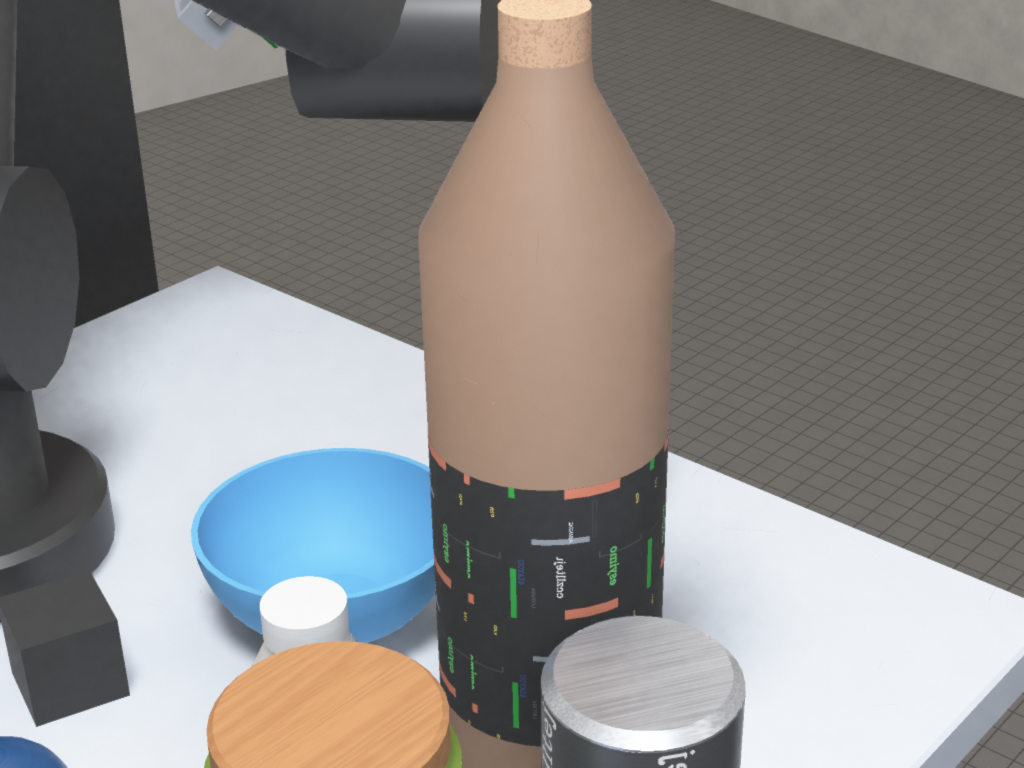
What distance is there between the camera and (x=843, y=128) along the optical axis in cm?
362.2

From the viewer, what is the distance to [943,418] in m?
2.543

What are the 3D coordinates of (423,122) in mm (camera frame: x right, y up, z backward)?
(-197, 583, -3699)

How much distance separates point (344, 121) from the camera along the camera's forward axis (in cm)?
371.3

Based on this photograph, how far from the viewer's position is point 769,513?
83.0 centimetres

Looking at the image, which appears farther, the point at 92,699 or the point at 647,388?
the point at 92,699

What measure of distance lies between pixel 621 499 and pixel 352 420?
0.360m

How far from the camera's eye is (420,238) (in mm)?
562

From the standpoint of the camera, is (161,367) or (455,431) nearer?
(455,431)

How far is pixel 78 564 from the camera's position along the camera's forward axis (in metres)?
0.777

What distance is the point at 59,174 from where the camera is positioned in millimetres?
1079

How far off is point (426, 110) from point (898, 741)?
0.444m

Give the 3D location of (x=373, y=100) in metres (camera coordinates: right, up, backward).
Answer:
(-0.078, 0.159, -0.929)

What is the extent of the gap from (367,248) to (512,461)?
2.586 metres

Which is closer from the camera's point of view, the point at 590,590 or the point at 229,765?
the point at 229,765

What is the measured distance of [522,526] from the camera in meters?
0.577

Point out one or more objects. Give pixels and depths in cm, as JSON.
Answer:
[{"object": "cube", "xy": [64, 647], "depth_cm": 68.9}]

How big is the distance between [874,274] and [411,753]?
2.617 meters
